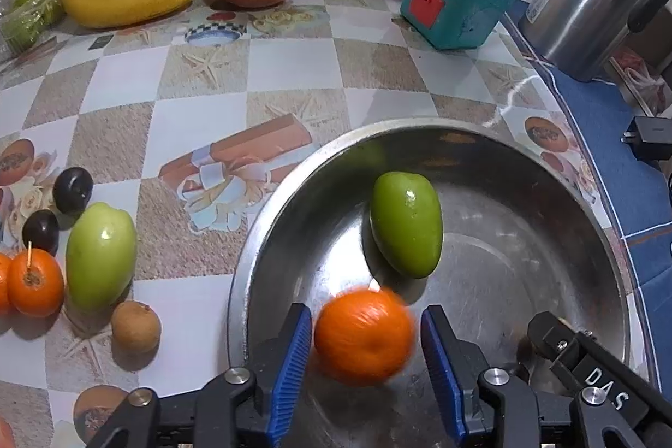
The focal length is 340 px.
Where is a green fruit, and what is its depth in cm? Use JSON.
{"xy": [404, 212], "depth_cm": 15.7}
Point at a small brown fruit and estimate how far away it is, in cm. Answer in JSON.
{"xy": [134, 321], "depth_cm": 11.8}
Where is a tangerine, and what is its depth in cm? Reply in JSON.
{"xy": [364, 331], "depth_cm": 12.4}
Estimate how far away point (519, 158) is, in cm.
19.3
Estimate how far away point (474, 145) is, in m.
0.192
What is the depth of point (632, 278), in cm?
22.0
